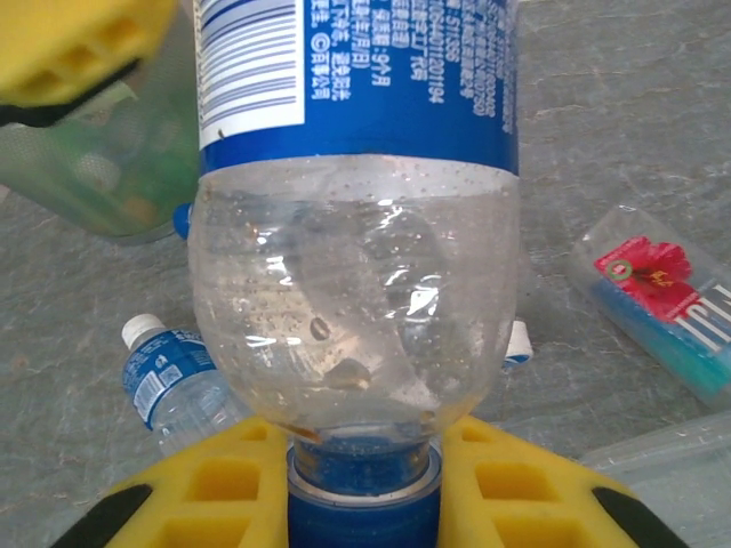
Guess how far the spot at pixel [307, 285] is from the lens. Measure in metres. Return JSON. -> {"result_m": 0.07}
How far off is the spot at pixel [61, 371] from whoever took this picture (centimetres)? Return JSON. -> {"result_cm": 41}
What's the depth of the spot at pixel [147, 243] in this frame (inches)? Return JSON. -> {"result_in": 18}
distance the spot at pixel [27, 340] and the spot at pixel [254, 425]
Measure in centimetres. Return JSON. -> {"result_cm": 47}
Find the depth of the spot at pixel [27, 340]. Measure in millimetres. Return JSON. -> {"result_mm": 436}
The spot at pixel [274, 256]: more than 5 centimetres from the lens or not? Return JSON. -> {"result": true}
